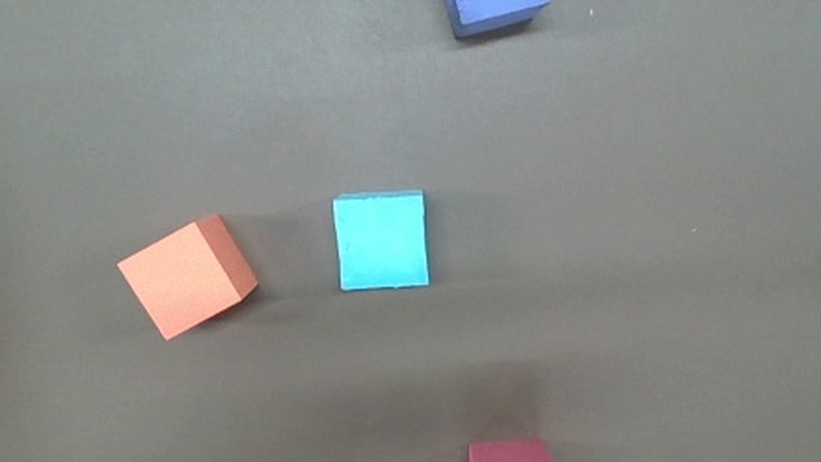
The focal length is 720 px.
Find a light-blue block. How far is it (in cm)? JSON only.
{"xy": [376, 224], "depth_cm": 47.6}
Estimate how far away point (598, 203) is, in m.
0.541
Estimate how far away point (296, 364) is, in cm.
55.3
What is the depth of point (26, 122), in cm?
50.3
